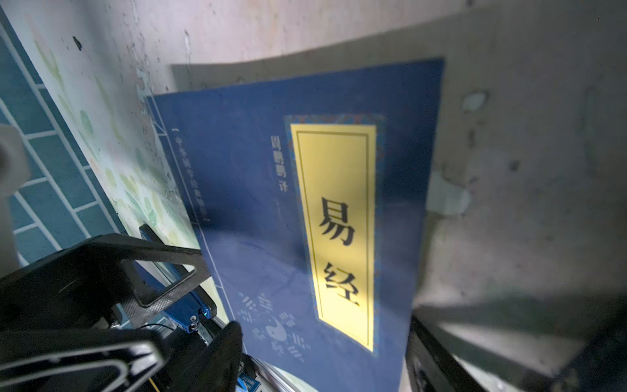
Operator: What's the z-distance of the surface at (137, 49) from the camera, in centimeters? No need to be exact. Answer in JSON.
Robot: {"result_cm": 13}
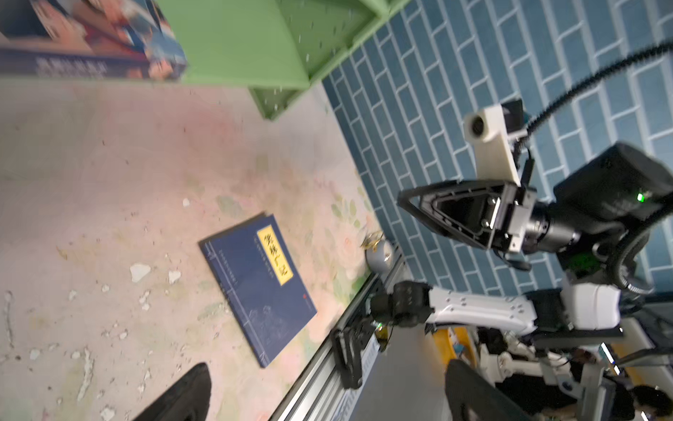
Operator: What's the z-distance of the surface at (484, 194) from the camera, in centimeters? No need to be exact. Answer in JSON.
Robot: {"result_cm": 23}
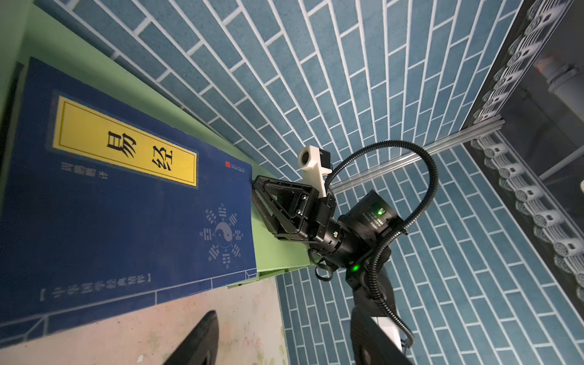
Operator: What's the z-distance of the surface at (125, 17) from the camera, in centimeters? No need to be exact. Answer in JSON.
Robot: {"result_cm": 30}
